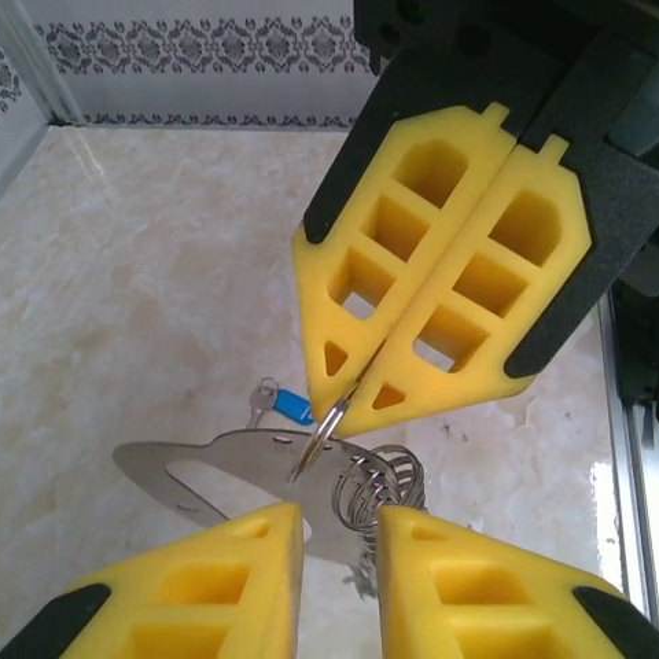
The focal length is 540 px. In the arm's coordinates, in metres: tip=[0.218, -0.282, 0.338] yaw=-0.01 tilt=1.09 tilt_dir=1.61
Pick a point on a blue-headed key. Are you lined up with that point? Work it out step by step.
Blue-headed key: pixel (291, 407)
Spot straight below the gripper: below the picture
Offset right in the picture ~ -0.072 m
Offset up in the picture ~ 0.197 m
Picture right, in the arm's axes = (cos(yaw), sin(yaw)) = (cos(-0.01), sin(-0.01)) = (1.000, -0.010)
Picture up, in the arm's axes = (-sin(yaw), cos(yaw)) = (0.010, 1.000)
Move = offset right * picture right + offset up * picture up = -0.072 * (1.000, -0.010) + 0.197 * (0.010, 1.000) = (-0.070, 0.198) m
New position = tip + move = (0.218, -0.282) + (-0.070, 0.198) = (0.148, -0.084) m
Length of the move = sqrt((-0.070)**2 + 0.198**2) = 0.210 m
Lined up (within 0.02 m)? 0.210 >= 0.02, so no
